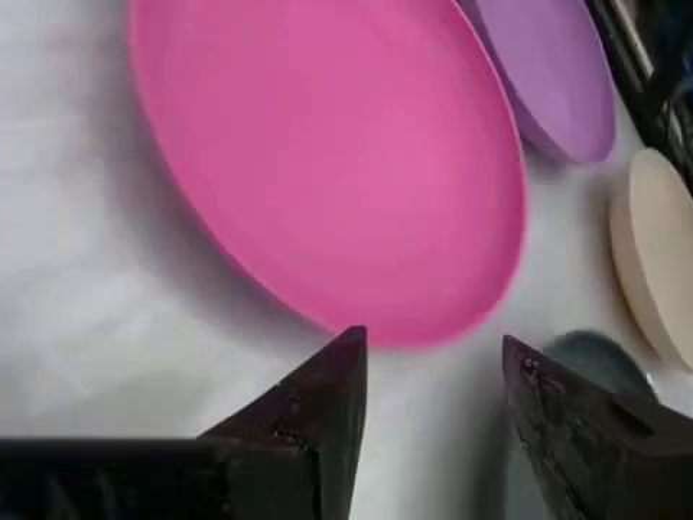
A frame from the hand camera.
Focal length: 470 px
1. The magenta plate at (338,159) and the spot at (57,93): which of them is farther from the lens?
It would be the magenta plate at (338,159).
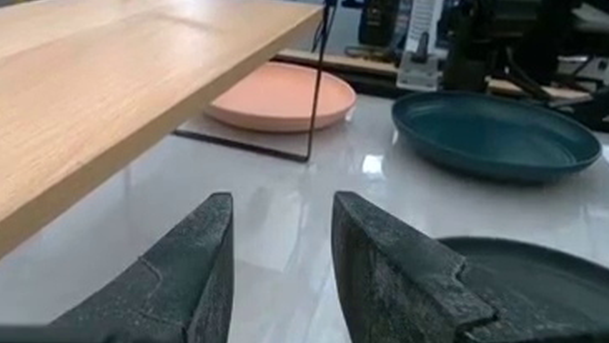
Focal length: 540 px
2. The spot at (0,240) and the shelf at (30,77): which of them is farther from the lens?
It would be the shelf at (30,77).
